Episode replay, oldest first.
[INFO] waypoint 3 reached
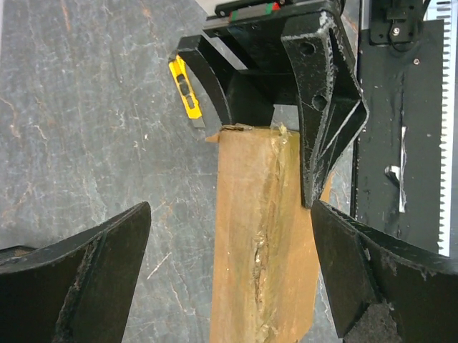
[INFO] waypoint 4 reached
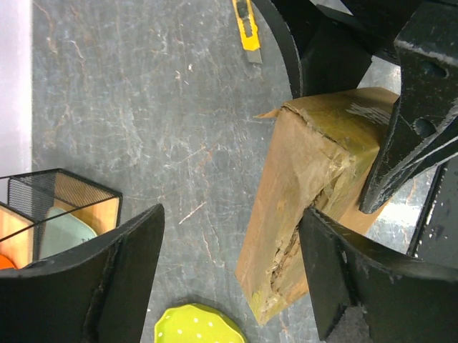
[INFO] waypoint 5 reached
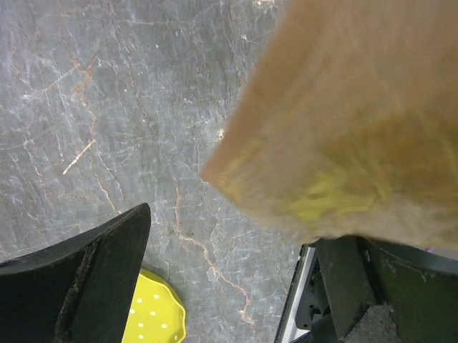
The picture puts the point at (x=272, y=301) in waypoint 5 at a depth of 434 millimeters.
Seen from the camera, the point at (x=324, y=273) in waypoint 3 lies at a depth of 128 millimeters.
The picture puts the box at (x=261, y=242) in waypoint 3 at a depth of 167 millimeters.
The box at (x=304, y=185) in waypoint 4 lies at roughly 137 millimeters from the camera.
